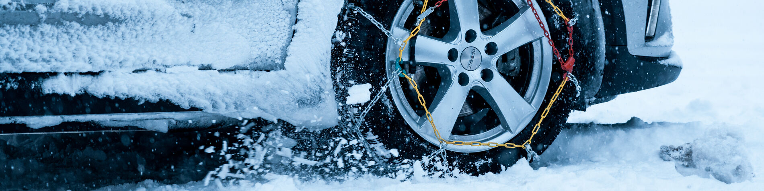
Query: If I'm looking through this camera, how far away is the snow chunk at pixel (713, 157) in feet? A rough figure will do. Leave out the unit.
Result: 5
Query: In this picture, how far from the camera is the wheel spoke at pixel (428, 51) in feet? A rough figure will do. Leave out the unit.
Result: 4
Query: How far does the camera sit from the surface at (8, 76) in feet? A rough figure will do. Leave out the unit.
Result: 3
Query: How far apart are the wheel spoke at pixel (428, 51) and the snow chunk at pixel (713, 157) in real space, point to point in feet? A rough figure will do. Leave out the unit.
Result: 3
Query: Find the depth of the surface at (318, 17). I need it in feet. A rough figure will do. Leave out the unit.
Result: 3
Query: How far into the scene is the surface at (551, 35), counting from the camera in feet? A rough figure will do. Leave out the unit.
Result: 5
